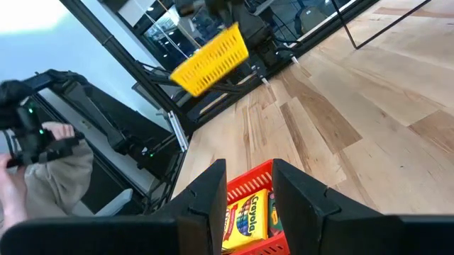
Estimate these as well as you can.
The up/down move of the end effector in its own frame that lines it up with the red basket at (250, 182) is 12 centimeters down.
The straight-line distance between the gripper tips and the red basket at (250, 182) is 21 centimeters.
